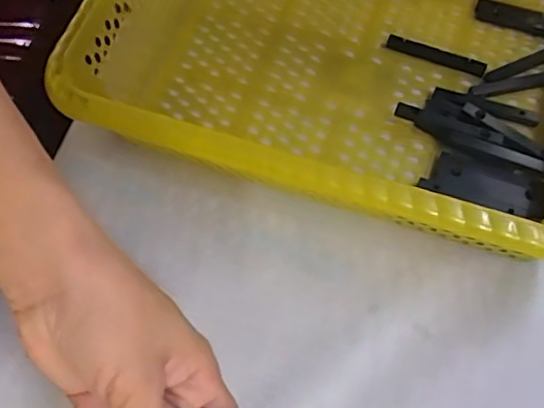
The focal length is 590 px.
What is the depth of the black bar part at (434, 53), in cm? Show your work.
Edge pixels: (386, 41), (485, 71)
Physical span: about 7.8 cm
Span in the image = sqrt((485 - 386)^2 + (71 - 41)^2) = 103 px
Distance from the camera = focal length * physical span / span in the image = 590 * 7.8 / 103 = 44.7 cm
